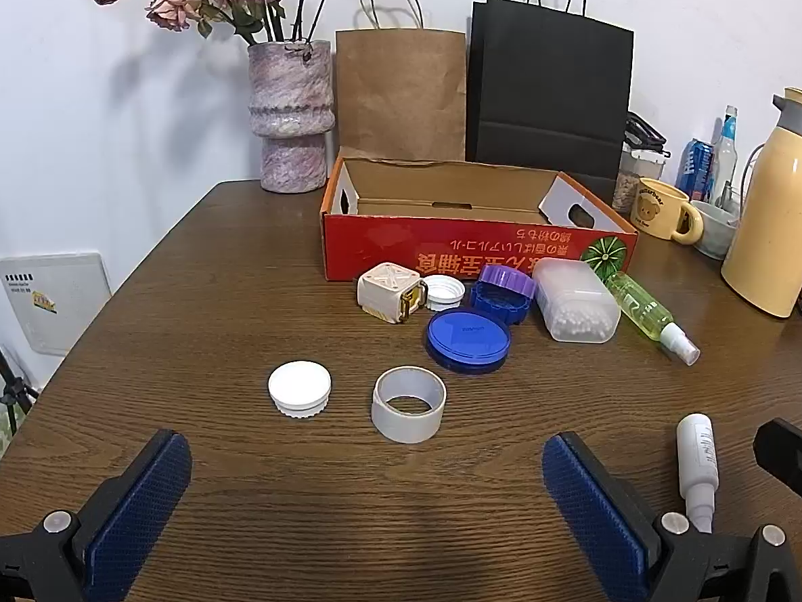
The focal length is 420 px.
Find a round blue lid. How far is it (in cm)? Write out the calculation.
Pixel: (463, 335)
Edge pixels: (428, 324), (508, 350)
Apparent size = sqrt((508 - 428)^2 + (350 - 324)^2) = 84 px
Physical size ≈ 6.5 cm
Distance from the camera = focal length * physical size / apparent size = 420 * 6.5 / 84 = 32.5 cm
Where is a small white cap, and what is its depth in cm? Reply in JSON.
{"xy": [674, 338], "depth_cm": 29.6}
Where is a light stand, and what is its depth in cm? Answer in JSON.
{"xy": [16, 393], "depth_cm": 59.0}
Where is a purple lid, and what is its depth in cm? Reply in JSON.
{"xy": [494, 274], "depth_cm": 34.8}
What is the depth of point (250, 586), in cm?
16.6
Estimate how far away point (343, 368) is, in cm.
30.0
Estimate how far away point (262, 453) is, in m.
0.236
